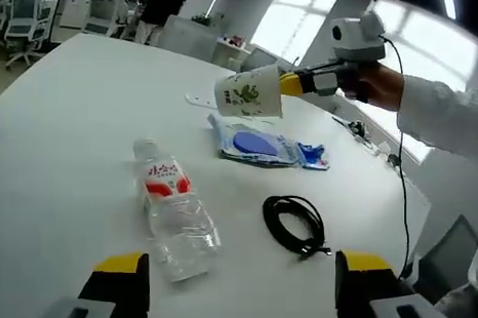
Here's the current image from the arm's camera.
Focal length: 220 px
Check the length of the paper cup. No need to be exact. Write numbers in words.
Nine centimetres.
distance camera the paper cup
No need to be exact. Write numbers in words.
Twenty-six centimetres.
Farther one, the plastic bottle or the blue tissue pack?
The blue tissue pack.
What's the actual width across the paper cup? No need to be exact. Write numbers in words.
Six centimetres.
